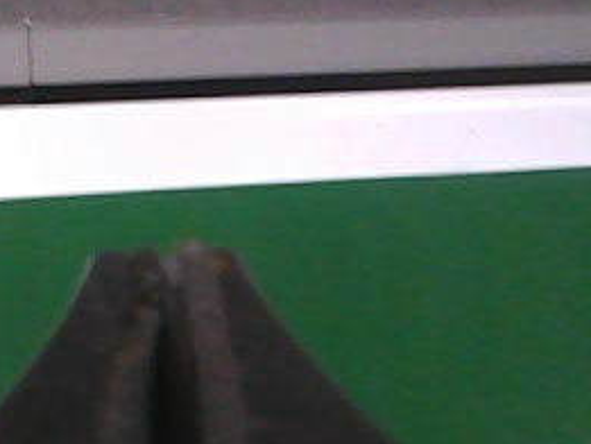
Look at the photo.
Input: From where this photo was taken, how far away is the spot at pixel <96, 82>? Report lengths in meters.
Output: ~0.641 m
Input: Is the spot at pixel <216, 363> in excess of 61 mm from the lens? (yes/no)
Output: yes
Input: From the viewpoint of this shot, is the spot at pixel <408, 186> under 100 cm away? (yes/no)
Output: yes
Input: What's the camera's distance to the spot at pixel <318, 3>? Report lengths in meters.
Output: ~0.625 m
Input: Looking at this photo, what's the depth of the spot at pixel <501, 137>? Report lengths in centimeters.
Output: ~65.0 cm
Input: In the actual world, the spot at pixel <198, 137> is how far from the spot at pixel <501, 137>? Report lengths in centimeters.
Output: ~17.2 cm
